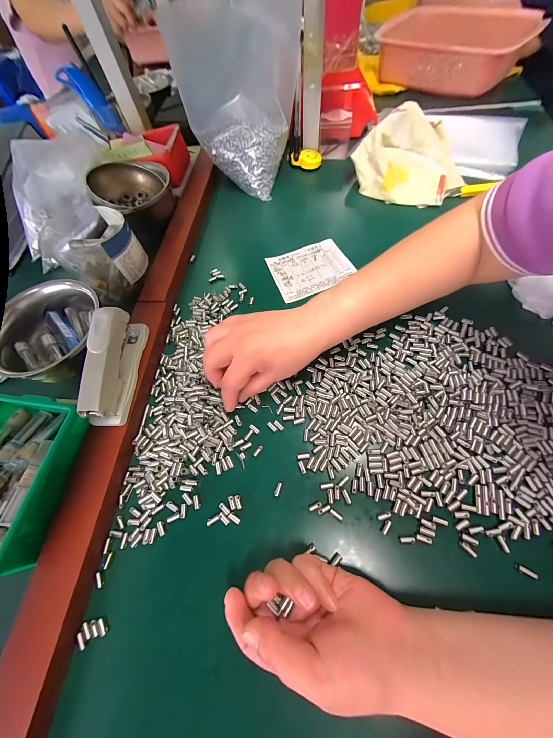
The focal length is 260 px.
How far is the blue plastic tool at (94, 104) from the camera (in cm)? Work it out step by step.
Edge pixels: (61, 67), (125, 131)
True size across the line of sight ~ 16.2 cm
Size in pixels = sqrt((125 - 61)**2 + (131 - 67)**2) = 91 px
Depth = focal length * true size / size in pixels = 260 * 16.2 / 91 = 46.3 cm
